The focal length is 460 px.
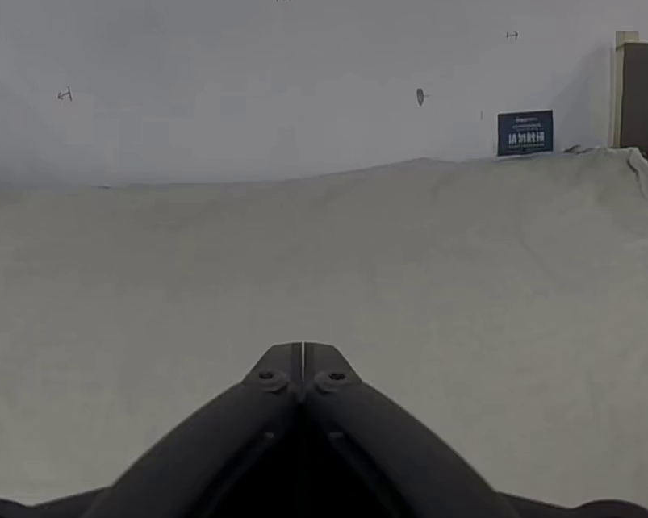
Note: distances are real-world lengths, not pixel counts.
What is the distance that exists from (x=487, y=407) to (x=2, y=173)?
142.3cm

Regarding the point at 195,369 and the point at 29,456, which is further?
the point at 195,369

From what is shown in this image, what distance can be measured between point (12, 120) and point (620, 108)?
69.08 inches

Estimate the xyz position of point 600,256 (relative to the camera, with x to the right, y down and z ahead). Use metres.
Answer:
(0.410, 0.015, 0.610)

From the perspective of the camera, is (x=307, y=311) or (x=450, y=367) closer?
(x=450, y=367)

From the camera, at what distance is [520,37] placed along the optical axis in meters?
1.057

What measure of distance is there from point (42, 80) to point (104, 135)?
253 mm

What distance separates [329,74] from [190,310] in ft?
2.499

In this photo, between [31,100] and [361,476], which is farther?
[31,100]

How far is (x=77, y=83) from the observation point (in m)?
1.066

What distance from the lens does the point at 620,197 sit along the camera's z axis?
772mm

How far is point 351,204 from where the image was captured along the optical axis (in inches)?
35.67

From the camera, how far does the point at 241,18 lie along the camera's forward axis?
3.329 ft

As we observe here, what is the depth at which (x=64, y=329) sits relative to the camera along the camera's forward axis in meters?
0.529

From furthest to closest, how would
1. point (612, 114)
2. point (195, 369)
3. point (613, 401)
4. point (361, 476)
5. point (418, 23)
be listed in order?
point (612, 114)
point (418, 23)
point (195, 369)
point (613, 401)
point (361, 476)

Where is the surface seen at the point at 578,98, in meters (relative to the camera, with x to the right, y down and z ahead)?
(0.742, -0.423, 1.132)

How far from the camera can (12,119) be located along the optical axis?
1099mm

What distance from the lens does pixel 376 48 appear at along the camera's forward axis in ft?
3.485

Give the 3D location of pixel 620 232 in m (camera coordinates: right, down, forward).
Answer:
(0.485, -0.018, 0.655)

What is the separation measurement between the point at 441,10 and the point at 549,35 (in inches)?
12.99

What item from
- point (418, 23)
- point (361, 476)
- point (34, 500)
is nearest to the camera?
point (361, 476)

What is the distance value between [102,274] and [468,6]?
41.36 inches

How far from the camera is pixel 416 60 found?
1079mm
